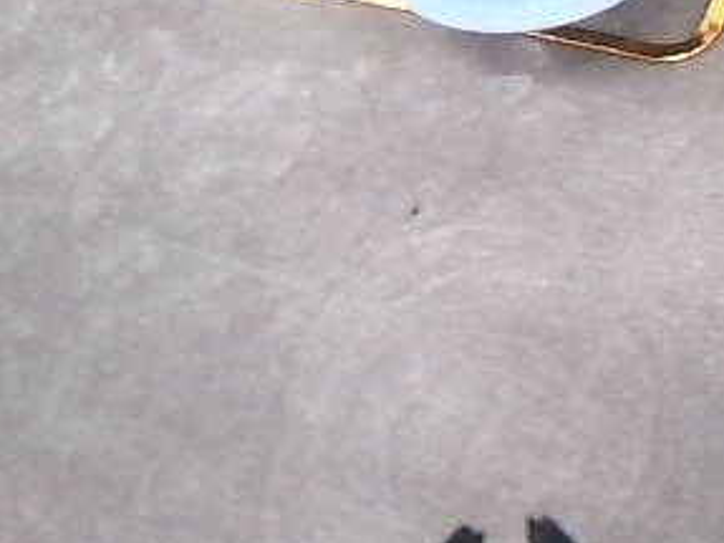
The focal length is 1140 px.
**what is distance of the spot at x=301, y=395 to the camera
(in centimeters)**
Approximately 28.2 centimeters.

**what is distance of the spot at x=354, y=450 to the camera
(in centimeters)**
Approximately 26.9 centimeters.

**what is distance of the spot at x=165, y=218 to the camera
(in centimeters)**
Approximately 32.7 centimeters.

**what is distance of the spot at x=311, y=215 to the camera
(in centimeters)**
Approximately 31.1 centimeters.

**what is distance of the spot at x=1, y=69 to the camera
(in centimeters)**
Approximately 38.2 centimeters.

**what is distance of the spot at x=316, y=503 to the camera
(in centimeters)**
Approximately 26.5 centimeters.

